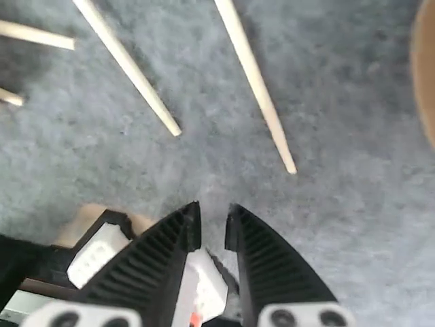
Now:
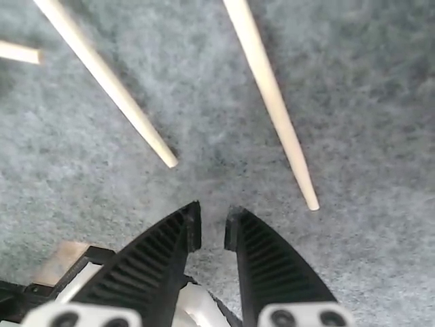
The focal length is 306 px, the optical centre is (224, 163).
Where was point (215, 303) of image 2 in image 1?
[212, 261]
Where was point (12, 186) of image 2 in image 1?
[43, 153]
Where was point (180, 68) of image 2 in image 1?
[183, 54]
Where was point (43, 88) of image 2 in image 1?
[74, 70]
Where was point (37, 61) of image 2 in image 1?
[71, 47]
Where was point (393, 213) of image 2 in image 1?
[357, 176]
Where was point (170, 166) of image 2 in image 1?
[174, 135]
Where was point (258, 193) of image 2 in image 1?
[246, 159]
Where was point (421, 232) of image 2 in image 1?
[381, 193]
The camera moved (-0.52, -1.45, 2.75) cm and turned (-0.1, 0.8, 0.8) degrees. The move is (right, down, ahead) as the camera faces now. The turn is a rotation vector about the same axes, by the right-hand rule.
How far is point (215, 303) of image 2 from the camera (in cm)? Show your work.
In image 1: (212, 261)
Lens distortion: small
With the camera's turn undone = (212, 261) rotated by (0.1, -0.8, -0.8) degrees = (209, 261)
Shift in y = 261 − 303 = -42 px
Pixels from centre = 261 − 163 = 98 px
Depth = (focal length × move down − pixels from centre × move ahead) ÷ shift = (306 × (-1.45) − 98 × 2.75) ÷ (-42) = (-443.7 − 269.5) ÷ (-42) = -713.2 ÷ (-42) = 17.0 cm
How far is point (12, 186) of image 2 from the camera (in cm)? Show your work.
In image 1: (43, 153)
Lens distortion: small
With the camera's turn undone = (43, 153) rotated by (0.1, -0.8, -0.8) degrees = (37, 155)
Shift in y = 155 − 186 = -31 px
Pixels from centre = 155 − 163 = -8 px
Depth = (focal length × move down − pixels from centre × move ahead) ÷ shift = (306 × (-1.45) − (-8) × 2.75) ÷ (-31) = (-443.7 − (-22)) ÷ (-31) = -421.7 ÷ (-31) = 13.6 cm
